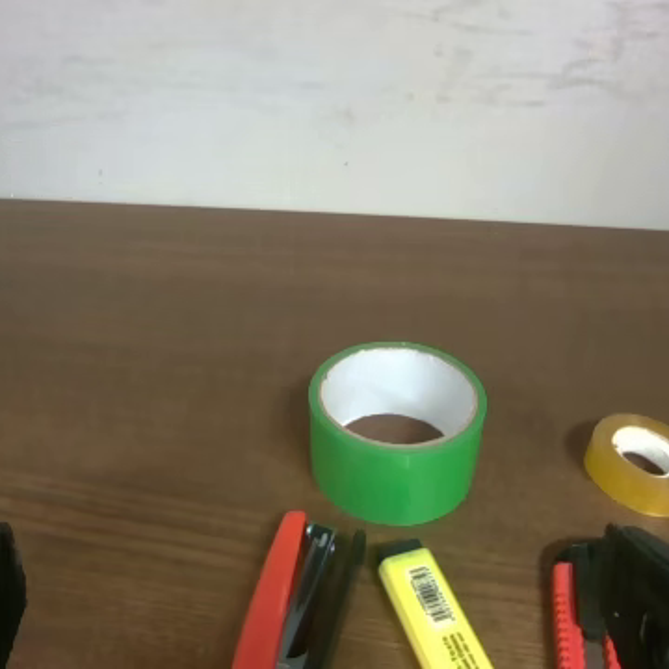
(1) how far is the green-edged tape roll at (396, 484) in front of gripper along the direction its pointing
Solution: 15.4 centimetres
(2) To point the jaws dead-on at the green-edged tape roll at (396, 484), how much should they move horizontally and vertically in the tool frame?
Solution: 3.7 centimetres to the right; 10.9 centimetres down
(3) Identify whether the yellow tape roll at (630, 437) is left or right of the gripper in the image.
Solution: right
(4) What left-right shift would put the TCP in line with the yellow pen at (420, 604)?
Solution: 4.3 centimetres to the right
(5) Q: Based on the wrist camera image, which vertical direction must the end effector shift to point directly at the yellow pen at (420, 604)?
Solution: down
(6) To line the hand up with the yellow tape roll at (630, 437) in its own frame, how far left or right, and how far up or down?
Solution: 17.0 centimetres to the right; 11.5 centimetres down
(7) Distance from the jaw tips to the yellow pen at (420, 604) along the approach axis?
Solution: 10.6 centimetres
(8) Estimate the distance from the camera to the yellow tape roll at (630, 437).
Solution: 32.4 centimetres
